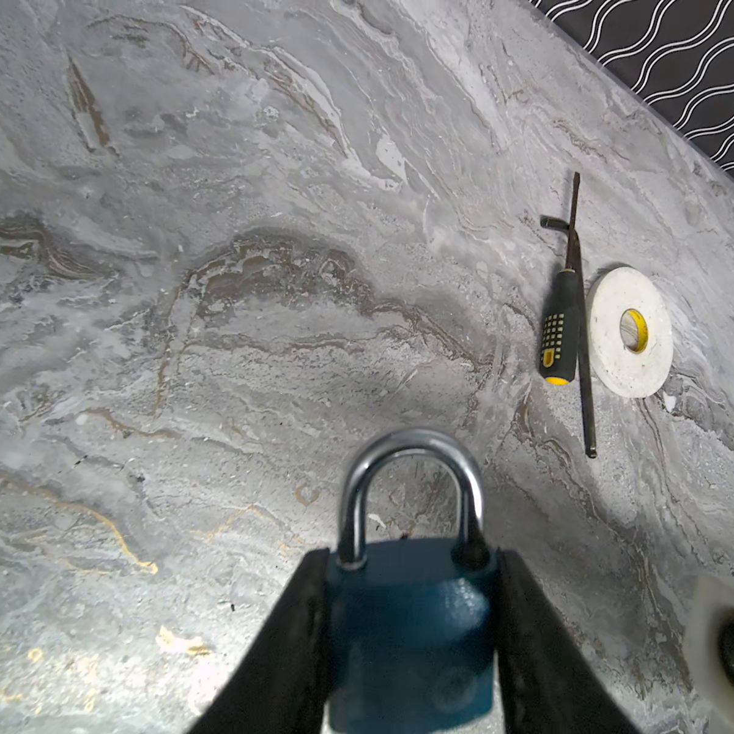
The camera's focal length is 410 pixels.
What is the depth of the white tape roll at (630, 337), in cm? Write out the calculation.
Physical size ≈ 12.0 cm
Edge pixels: (625, 266), (634, 397)
Size in the image = √((634 − 625)² + (397 − 266)²) = 131 px
Depth = focal length × physical size ÷ size in the image = 410 × 12.0 ÷ 131 = 37.6 cm
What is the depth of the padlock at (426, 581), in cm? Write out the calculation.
Physical size ≈ 3.4 cm
Edge pixels: (326, 581), (495, 581)
Size in the image = 495 − 326 = 169 px
Depth = focal length × physical size ÷ size in the image = 410 × 3.4 ÷ 169 = 8.2 cm
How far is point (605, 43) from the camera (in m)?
0.466
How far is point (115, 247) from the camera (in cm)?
22.8
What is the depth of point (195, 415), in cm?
23.4
